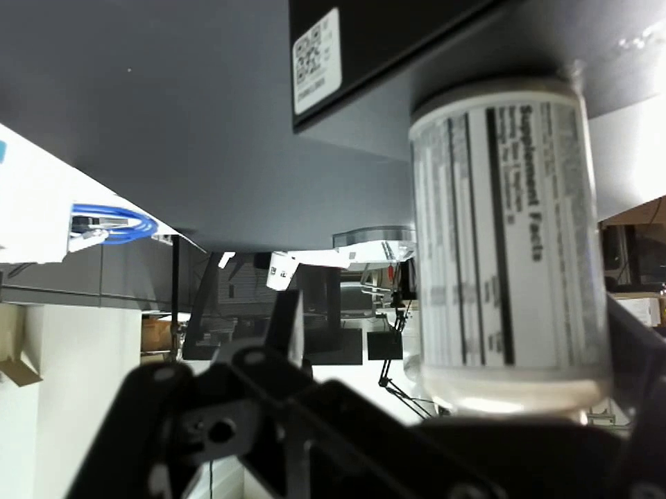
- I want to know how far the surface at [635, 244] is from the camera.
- 125.7 in
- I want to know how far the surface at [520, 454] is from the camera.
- 3.4 in
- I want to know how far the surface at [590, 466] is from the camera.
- 3.3 in
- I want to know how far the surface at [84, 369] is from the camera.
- 92.8 in
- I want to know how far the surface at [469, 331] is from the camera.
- 4.9 in
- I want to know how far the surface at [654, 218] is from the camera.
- 91.4 in
